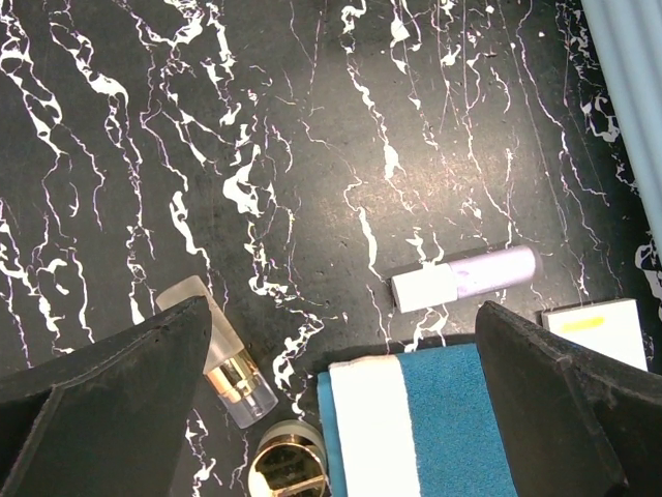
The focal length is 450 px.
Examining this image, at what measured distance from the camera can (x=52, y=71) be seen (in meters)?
0.370

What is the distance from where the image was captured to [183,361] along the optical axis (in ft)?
0.418

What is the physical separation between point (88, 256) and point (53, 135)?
10.2 centimetres

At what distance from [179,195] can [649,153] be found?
368 millimetres

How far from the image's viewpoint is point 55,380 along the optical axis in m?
0.081

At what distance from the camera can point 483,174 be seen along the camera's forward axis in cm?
36.9

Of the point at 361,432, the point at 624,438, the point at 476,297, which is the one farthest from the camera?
the point at 476,297

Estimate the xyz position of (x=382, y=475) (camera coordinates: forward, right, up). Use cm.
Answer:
(32.7, 3.8, -16.8)

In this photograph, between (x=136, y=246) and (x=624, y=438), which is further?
(x=136, y=246)

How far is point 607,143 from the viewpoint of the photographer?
37.0 cm

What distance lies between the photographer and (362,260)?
1.208 ft

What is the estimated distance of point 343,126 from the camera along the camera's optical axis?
14.57 inches

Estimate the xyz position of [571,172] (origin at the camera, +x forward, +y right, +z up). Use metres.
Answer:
(0.369, 0.204, 0.065)

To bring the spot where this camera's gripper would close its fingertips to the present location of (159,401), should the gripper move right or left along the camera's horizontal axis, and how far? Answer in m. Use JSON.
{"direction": "left", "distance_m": 0.046}

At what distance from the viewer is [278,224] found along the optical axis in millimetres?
369

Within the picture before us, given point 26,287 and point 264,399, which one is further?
point 26,287

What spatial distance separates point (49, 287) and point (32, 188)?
81mm

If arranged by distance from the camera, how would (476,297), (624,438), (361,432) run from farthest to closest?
(476,297)
(361,432)
(624,438)

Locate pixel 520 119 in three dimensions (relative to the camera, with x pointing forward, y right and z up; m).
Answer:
(0.370, 0.160, 0.109)

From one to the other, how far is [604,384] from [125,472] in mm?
96

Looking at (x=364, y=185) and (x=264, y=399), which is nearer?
(x=264, y=399)

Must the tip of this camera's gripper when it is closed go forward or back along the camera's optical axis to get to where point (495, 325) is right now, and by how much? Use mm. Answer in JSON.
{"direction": "back", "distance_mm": 22}

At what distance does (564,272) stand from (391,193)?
0.161m

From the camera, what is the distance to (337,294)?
36.8 cm

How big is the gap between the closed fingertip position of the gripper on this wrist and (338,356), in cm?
22.9

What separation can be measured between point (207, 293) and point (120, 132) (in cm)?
15.1

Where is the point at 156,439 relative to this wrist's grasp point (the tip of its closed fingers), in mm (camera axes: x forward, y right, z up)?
(-39, -46, -28)
